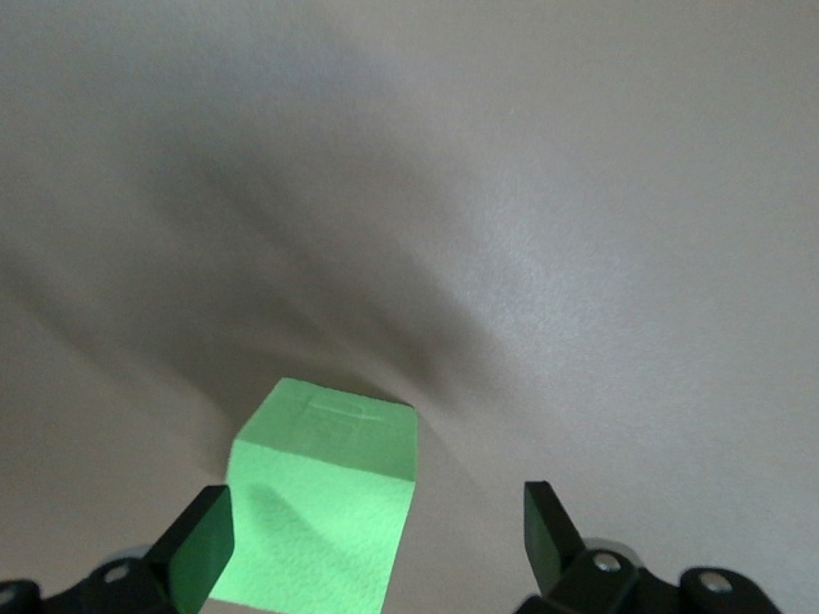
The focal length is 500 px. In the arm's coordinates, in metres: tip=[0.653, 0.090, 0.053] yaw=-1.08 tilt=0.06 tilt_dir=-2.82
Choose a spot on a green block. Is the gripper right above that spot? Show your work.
Green block: at (320, 505)
Spot straight below the gripper: (379, 489)
Gap right in the image: about -0.019 m
Gap up in the image: about -0.001 m
Image right, in the arm's axes = (cos(yaw), sin(yaw)) = (cos(-1.08), sin(-1.08)) = (0.471, -0.882)
Image up, in the arm's axes = (-sin(yaw), cos(yaw)) = (0.882, 0.471)
Move = gap right * image right + gap up * image up = -0.019 * (0.471, -0.882) + (-0.001) * (0.882, 0.471) = (-0.010, 0.016) m
Target = tip + move = (0.653, 0.090) + (-0.010, 0.016) = (0.643, 0.106) m
Distance to move = sqrt((-0.010)^2 + 0.016^2) = 0.019 m
Lined up (within 0.02 m)? 0.019 < 0.02, so yes
